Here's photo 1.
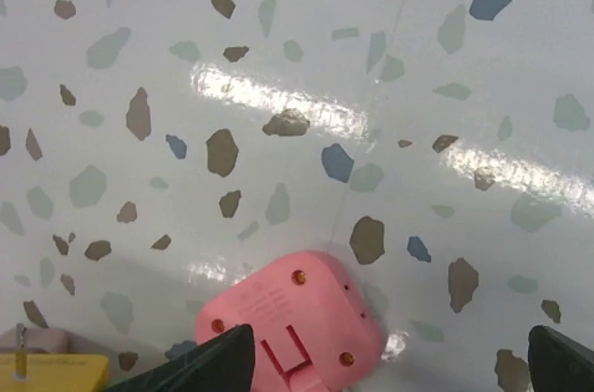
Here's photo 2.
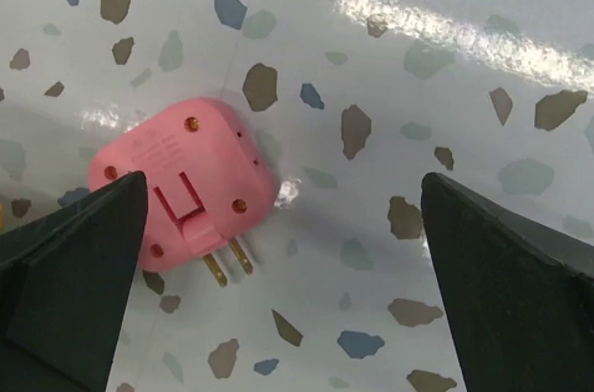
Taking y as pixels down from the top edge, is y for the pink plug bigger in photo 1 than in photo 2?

yes

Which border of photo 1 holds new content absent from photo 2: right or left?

left

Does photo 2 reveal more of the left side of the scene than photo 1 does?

no

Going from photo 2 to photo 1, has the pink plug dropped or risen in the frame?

dropped

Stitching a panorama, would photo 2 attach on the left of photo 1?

no

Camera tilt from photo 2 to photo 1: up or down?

up

